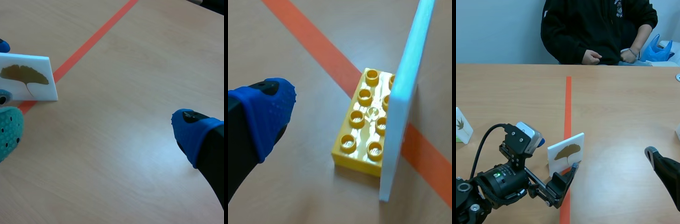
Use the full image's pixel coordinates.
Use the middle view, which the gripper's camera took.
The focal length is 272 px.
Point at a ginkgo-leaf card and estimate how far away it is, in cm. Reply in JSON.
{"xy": [414, 67], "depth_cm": 8.4}
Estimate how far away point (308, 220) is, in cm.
14.6
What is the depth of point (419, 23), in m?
0.096
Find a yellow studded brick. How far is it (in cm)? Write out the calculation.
Pixel: (360, 129)
Edges: (355, 170), (369, 69)
Span in the image = √((369 − 355)² + (170 − 69)²) = 102 px
Physical span ≈ 6.5 cm
Distance = focal length × physical span / span in the image = 272 × 6.5 / 102 = 17.3 cm
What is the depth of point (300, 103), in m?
0.185
